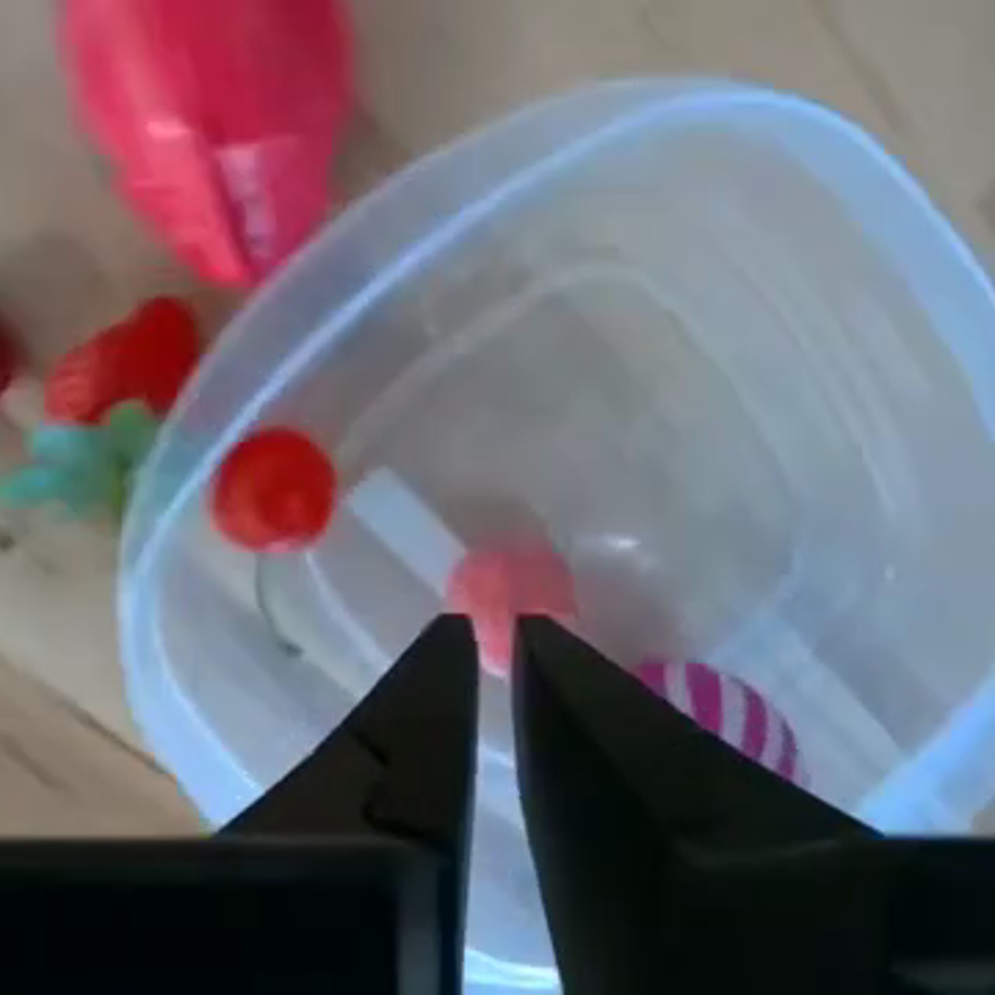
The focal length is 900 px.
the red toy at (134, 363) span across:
1.6 centimeters
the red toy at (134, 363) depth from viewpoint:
15.6 centimeters
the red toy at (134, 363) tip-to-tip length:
2.9 centimeters
